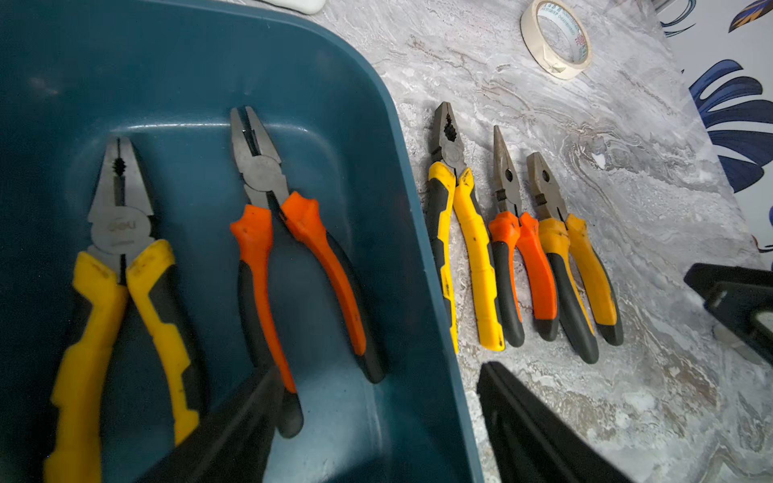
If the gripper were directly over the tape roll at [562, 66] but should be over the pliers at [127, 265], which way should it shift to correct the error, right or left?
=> Left.
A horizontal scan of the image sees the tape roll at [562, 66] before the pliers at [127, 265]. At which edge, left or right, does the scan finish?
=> Left.
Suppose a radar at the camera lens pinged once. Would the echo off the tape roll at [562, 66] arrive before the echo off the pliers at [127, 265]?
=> No.
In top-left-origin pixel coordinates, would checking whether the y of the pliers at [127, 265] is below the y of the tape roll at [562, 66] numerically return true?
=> No.
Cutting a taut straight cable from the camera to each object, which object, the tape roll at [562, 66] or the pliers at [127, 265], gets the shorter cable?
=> The pliers.
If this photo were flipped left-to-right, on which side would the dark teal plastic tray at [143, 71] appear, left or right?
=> Right.
